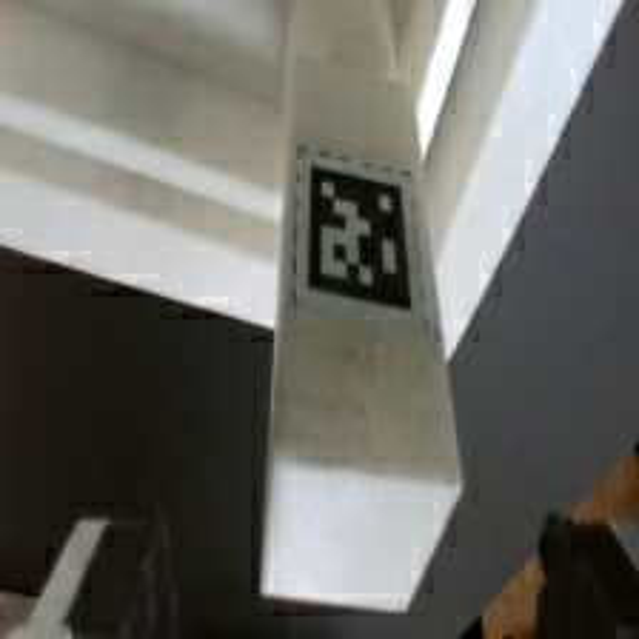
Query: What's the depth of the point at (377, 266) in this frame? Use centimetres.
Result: 8.7
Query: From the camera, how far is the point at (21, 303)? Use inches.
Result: 8.0
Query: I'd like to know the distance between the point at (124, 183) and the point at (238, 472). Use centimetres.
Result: 15.0
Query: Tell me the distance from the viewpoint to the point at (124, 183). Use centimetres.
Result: 14.0
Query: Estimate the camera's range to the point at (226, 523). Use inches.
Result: 11.7
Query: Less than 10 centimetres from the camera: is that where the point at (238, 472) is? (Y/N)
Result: N
